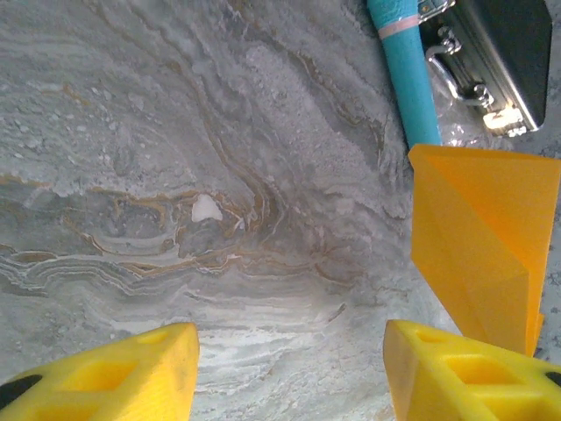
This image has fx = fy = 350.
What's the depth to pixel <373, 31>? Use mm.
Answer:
344
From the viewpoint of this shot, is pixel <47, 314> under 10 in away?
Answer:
Yes
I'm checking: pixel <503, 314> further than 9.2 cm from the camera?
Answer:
Yes
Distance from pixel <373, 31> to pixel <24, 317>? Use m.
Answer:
0.364
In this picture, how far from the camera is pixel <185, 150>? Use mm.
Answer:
216
